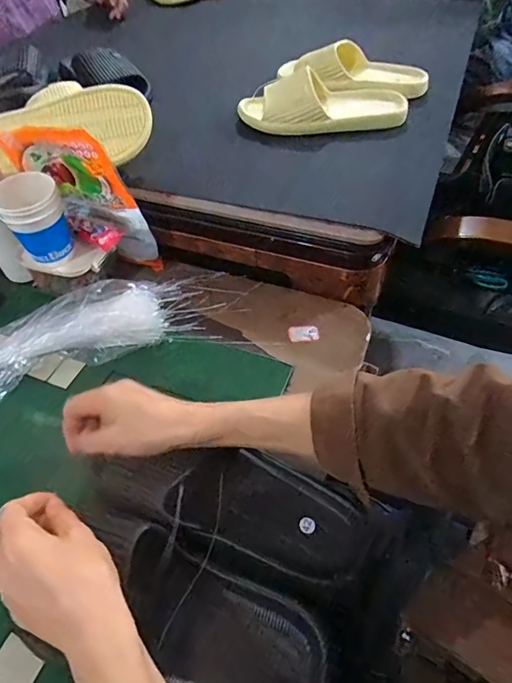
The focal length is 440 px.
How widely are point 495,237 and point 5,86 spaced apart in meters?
0.807

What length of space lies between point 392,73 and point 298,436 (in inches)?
26.11

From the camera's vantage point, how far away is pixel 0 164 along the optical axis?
1.817 ft

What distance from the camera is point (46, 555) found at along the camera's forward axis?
0.996 feet

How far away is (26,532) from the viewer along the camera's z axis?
31.7 centimetres

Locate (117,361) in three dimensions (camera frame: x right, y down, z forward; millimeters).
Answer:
(-167, 24, 534)

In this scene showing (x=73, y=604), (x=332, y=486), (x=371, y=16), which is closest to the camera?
(x=73, y=604)

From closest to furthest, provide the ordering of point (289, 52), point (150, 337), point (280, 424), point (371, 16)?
point (280, 424) → point (150, 337) → point (371, 16) → point (289, 52)

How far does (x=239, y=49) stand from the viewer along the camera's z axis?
4.337ft

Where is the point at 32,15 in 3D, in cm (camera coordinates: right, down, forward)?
(-58.0, -84.8, 110.3)

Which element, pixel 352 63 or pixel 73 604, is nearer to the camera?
pixel 73 604

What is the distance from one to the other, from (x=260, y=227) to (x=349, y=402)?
28.9 centimetres

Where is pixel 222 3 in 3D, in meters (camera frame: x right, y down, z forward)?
(-0.097, -0.983, 1.238)

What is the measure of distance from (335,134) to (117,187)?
0.340 m

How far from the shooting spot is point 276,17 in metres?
1.194

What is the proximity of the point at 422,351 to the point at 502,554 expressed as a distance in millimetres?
1141

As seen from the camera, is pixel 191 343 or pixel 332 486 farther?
pixel 191 343

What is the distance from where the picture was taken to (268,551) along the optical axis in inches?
14.90

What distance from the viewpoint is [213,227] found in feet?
1.929

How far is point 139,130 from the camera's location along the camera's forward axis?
0.598 m

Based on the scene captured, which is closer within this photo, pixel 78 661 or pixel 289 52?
pixel 78 661

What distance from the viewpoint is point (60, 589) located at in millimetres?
285

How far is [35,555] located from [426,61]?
1.488m
